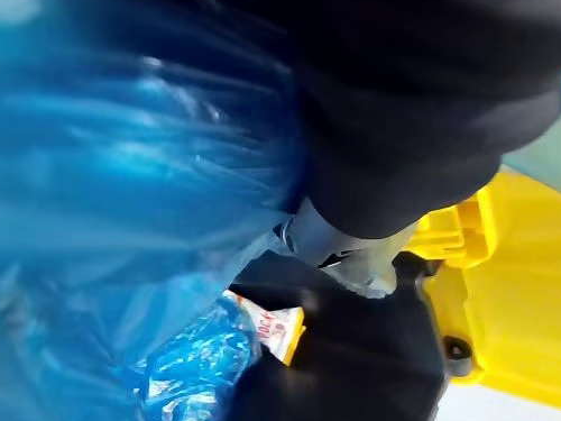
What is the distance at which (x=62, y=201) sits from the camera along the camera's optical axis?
0.092 m

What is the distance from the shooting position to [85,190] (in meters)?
0.092

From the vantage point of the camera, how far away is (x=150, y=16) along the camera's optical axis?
7.3 cm

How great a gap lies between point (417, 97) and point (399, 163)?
0.66 inches

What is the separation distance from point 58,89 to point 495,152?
9.2 centimetres

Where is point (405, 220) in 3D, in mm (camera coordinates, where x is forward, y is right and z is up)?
(84, 31, -3)

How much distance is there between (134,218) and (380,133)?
73mm

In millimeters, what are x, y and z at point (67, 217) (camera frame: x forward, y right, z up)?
(96, -58, -2)

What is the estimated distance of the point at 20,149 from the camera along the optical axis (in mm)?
80

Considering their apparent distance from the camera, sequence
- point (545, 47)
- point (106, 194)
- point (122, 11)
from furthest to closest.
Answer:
point (106, 194), point (122, 11), point (545, 47)

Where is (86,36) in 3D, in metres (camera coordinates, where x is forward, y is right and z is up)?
(0.071, -0.040, 0.036)

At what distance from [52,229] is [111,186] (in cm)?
2.2

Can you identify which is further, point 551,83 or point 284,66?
point 284,66

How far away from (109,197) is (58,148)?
17 mm

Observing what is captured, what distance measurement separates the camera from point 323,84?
6.5 cm

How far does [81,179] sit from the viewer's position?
0.292 feet

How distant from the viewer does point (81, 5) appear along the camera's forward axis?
67 millimetres

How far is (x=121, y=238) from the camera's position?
10.6cm

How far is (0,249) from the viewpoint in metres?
0.097

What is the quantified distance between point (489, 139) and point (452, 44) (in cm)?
2.1

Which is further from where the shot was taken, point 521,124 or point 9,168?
point 9,168

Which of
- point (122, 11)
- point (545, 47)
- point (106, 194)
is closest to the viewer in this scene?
point (545, 47)
